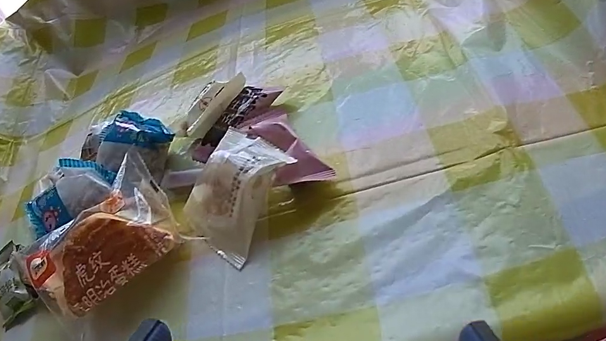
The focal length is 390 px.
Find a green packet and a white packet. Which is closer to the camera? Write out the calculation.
Green packet: pixel (16, 298), depth ≈ 26.4 cm
White packet: pixel (227, 201), depth ≈ 23.2 cm
Comparison: 23.2 < 26.4
Closer: white packet
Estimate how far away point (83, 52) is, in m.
0.516
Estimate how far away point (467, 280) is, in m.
0.186
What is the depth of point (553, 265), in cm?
17.4
